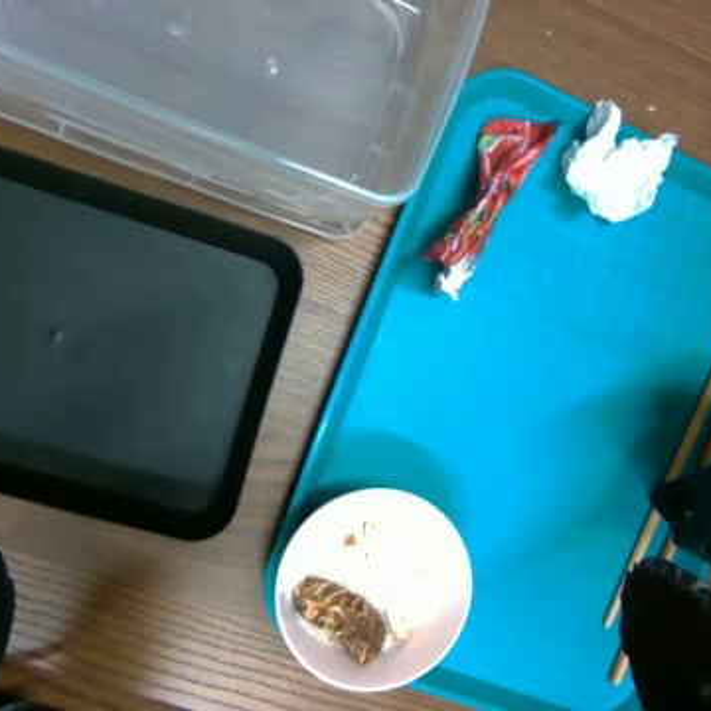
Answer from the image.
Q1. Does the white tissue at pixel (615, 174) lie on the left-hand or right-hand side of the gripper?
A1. Pretty sure it's right.

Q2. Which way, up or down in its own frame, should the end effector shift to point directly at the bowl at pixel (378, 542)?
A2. It's down.

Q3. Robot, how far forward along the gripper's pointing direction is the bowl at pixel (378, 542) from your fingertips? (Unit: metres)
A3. Around 0.25 m to go.

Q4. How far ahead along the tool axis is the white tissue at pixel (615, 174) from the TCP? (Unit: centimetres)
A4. The white tissue at pixel (615, 174): 37 cm.

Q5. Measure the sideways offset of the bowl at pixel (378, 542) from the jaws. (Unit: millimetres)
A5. Probably 38 mm to the right.

